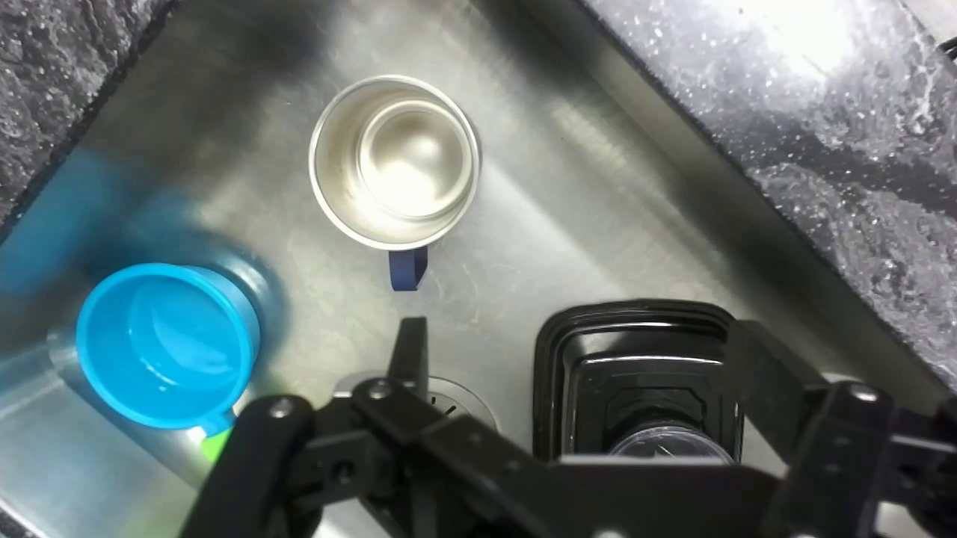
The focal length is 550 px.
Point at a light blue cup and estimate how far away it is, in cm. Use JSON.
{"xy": [167, 326], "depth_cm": 41.6}
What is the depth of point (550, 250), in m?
0.391
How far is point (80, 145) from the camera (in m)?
0.281
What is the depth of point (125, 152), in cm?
32.2
